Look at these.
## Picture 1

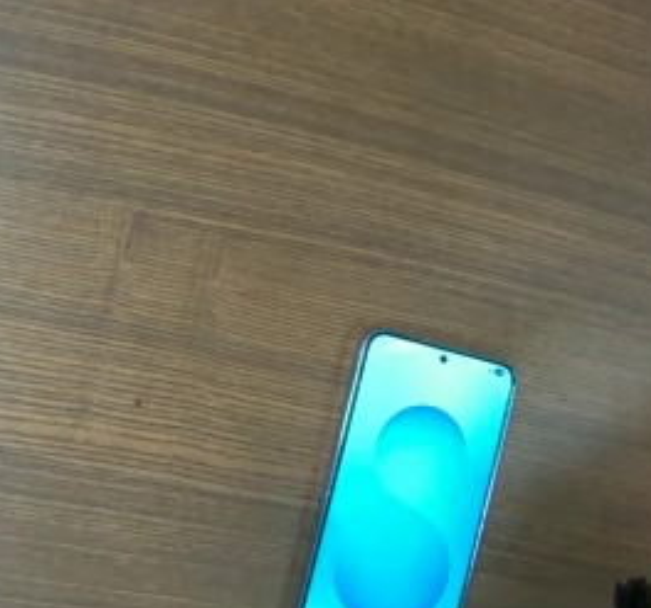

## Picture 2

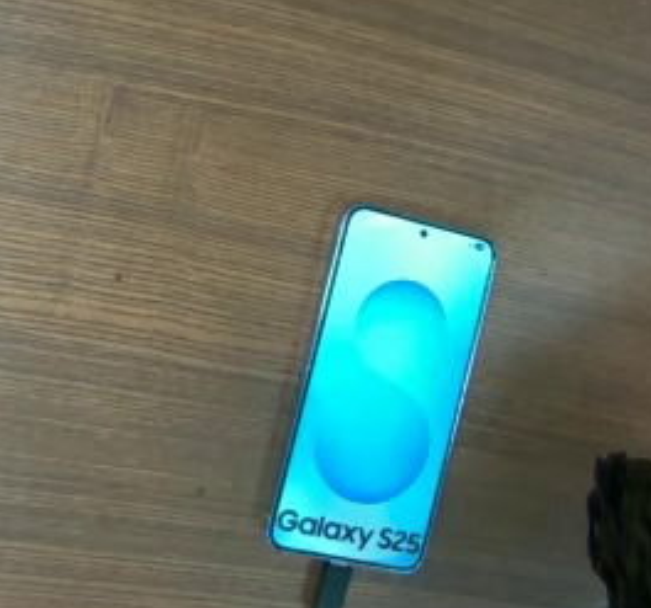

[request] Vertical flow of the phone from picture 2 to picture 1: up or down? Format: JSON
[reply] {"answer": "down"}
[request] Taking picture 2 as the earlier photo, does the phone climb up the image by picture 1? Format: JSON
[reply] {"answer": "no"}
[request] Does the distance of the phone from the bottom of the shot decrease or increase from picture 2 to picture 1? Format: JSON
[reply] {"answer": "decrease"}
